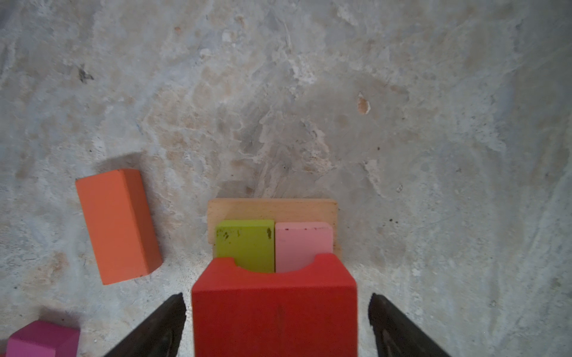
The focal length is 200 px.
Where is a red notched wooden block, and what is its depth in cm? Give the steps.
Position in the image: (259, 314)
Edges: (192, 305), (357, 305)
Size in pixels = 357 − 192 = 165 px
Actual size ≈ 5.9 cm
Distance = focal length × actual size ÷ size in pixels = 200 × 5.9 ÷ 165 = 7.2 cm
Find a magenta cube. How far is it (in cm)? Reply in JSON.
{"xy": [42, 339], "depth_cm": 12.4}
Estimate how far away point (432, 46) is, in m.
0.12
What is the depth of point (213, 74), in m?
0.12
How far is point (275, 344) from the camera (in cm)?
7.4
